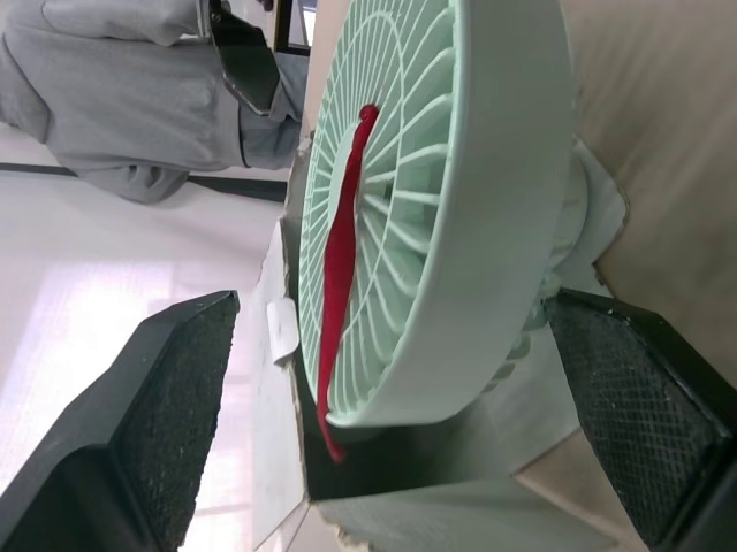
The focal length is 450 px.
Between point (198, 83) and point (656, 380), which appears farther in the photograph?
point (198, 83)

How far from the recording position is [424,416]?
0.303 feet

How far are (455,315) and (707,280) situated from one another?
0.071 m

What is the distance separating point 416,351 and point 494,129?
1.43 inches

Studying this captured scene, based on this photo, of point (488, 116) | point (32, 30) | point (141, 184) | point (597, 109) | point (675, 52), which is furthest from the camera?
point (141, 184)

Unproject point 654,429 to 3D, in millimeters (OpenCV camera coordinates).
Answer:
(42, 23, 65)

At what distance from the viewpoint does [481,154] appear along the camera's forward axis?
6.3 cm

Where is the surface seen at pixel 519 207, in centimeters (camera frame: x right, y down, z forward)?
(2.2, -1.0, 6.6)

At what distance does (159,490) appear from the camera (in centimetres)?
6.2

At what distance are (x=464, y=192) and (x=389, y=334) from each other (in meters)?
0.033

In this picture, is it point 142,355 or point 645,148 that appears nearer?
point 142,355

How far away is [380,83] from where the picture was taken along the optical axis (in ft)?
0.374

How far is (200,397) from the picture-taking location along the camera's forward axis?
77 millimetres

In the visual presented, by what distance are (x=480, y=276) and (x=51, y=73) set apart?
1010mm

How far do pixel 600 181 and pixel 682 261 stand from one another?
36 millimetres

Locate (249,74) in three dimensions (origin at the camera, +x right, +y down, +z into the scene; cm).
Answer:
(-5.9, -9.7, 21.8)

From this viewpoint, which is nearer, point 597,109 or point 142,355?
point 142,355

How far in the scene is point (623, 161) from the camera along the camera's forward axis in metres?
0.126

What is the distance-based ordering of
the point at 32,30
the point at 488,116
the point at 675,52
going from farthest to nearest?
the point at 32,30, the point at 675,52, the point at 488,116

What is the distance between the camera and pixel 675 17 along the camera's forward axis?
113 mm

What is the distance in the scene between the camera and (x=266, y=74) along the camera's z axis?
22.1 centimetres

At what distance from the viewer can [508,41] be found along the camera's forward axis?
6.6cm

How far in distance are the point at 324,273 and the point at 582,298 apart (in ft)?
0.211
